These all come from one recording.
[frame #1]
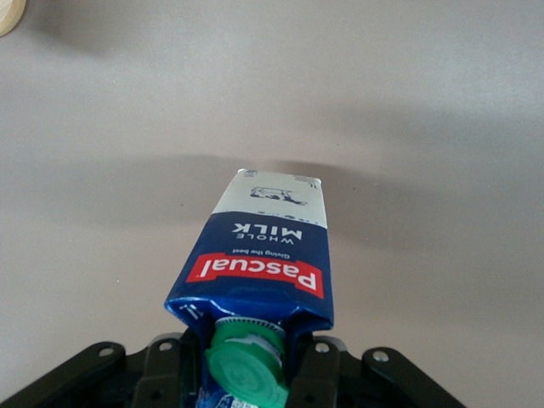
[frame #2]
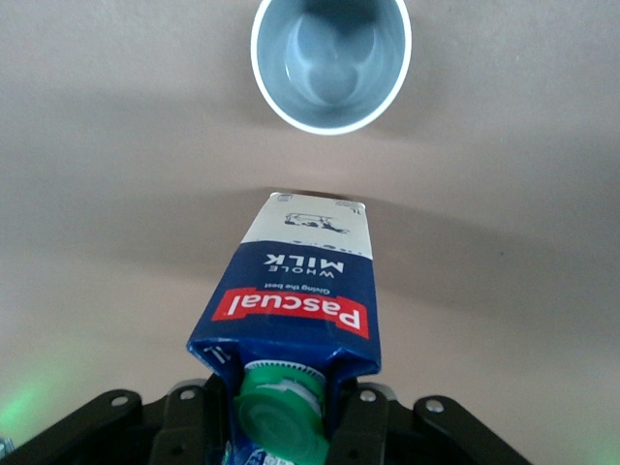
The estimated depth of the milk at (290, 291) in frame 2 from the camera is 13.7 centimetres.
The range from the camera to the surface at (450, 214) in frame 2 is 32.0 centimetres.
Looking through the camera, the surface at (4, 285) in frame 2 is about 39.1 centimetres away.
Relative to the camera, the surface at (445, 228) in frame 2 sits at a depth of 32.6 centimetres.
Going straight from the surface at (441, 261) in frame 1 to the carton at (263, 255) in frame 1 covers 36.7 centimetres.
